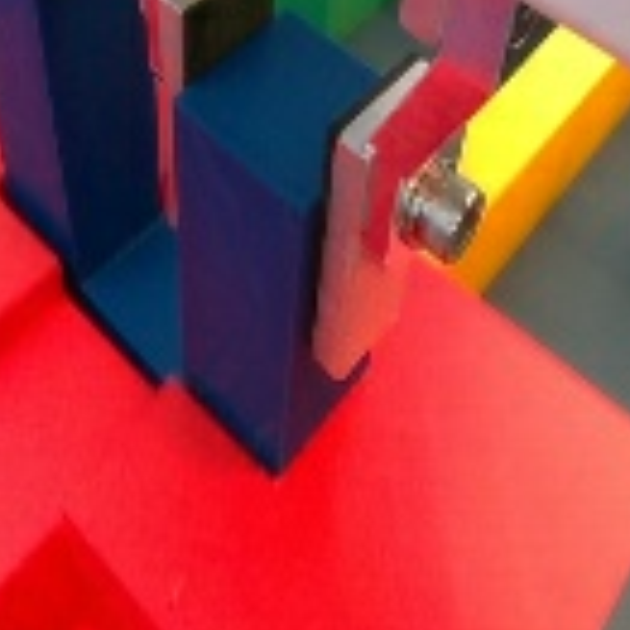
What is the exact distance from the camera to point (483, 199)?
12.0 cm

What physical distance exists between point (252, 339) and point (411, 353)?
1.81 inches

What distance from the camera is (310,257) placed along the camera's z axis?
0.13 metres

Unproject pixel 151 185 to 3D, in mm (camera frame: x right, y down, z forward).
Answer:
(-46, -27, 211)

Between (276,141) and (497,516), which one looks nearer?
(276,141)

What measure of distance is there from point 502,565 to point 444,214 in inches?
2.48

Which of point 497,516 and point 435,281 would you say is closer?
point 497,516

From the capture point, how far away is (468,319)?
18.6cm

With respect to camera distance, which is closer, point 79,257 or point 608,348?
point 79,257

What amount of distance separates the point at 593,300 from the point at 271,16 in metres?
0.16

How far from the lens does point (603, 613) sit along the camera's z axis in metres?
0.15

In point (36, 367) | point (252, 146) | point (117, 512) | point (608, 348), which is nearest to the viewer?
point (252, 146)

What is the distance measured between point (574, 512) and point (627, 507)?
11 mm

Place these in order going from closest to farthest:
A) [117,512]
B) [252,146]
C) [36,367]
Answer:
[252,146]
[117,512]
[36,367]

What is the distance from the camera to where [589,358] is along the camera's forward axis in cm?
25.5

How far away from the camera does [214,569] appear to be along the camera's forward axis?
0.480 feet

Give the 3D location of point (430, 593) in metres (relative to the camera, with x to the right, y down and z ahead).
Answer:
(0.023, 0.041, 0.148)

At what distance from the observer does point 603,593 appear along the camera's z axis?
0.496 feet

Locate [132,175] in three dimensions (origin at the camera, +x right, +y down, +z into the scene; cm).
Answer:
(-4.9, -2.8, 20.2)

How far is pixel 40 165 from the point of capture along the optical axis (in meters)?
0.18

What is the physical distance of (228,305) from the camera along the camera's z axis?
151 millimetres

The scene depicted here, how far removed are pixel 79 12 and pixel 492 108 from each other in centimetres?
14.3

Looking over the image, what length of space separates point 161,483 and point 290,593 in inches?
1.30
